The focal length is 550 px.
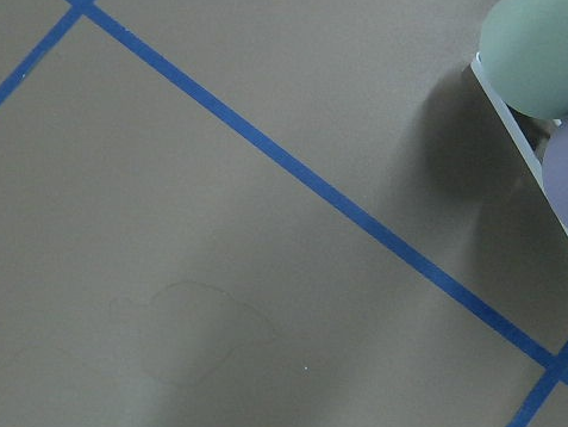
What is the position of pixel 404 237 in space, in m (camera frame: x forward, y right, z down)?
(0.353, 0.078, 0.016)

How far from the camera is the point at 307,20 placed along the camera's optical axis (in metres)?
0.38

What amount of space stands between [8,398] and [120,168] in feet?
0.53

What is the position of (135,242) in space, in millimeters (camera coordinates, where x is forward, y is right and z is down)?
(365, -97, 19)

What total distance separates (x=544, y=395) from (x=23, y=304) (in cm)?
33.6

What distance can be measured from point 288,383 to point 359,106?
0.19 metres

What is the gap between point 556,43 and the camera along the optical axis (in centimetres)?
25.3

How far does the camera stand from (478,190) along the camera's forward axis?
354mm

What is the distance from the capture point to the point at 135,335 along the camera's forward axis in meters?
0.36

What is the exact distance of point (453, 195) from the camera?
0.35m

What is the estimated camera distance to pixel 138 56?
0.38 m

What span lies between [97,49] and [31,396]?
233mm

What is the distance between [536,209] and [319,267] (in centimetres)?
14.6

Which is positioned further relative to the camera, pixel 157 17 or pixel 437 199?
pixel 157 17

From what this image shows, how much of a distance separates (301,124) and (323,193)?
0.161 ft

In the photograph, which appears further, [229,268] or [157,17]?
[157,17]

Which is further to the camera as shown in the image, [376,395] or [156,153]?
[156,153]

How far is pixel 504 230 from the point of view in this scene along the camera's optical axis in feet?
1.15

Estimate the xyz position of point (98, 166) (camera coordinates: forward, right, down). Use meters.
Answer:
(0.373, -0.124, -0.031)

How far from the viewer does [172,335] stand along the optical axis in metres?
0.35

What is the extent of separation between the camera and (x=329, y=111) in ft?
1.21
